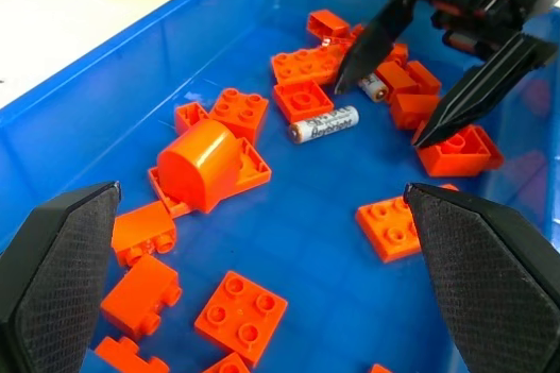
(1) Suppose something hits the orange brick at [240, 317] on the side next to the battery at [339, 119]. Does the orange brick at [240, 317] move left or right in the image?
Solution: Left
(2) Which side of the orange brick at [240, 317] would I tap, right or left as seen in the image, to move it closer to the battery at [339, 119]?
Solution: Left
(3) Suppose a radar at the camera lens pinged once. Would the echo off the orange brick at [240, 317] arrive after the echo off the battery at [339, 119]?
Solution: No
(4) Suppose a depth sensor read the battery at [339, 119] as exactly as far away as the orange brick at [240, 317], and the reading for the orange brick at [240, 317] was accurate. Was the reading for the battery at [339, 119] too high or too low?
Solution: Too low
